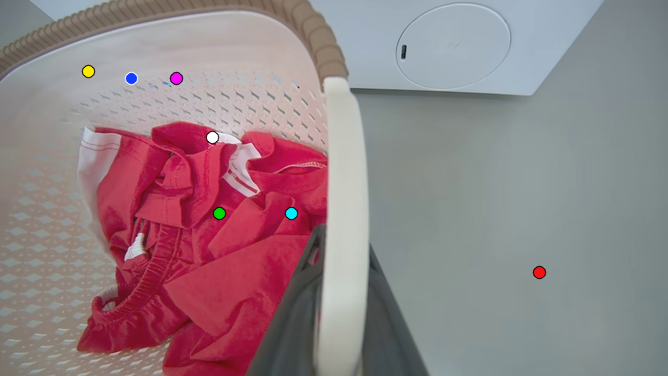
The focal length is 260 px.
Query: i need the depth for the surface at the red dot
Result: About 6.7 inches.
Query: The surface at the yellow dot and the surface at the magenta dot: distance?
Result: About 2.1 inches.
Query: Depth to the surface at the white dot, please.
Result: About 7.8 inches.
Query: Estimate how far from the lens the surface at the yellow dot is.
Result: About 5.8 inches.
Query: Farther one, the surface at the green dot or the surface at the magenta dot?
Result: The surface at the green dot.
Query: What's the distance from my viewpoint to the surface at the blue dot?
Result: About 6.1 inches.
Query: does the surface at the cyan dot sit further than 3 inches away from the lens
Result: Yes.
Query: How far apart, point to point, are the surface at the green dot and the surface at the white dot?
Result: About 2.4 inches.
